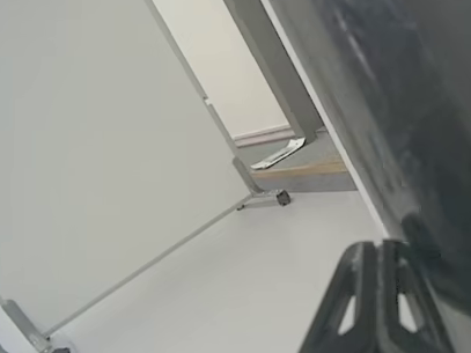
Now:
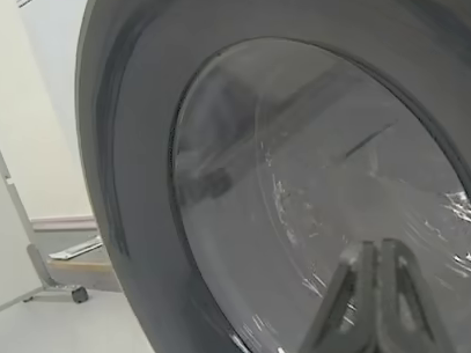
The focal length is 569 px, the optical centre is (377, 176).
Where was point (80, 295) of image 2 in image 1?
[284, 198]
